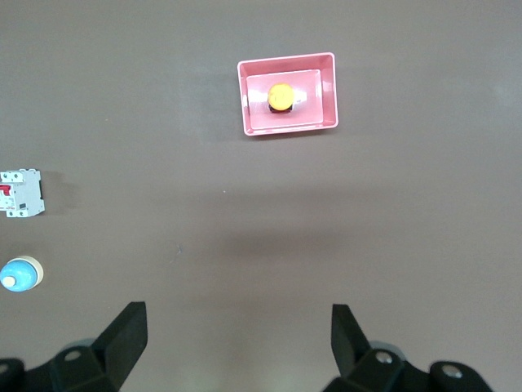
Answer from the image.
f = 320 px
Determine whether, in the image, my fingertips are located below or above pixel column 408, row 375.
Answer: above
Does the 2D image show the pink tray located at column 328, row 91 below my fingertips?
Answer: no
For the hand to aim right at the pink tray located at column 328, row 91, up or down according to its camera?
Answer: up
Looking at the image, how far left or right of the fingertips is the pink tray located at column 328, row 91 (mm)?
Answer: right 119
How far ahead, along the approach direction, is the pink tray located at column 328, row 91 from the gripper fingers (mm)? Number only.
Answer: 367
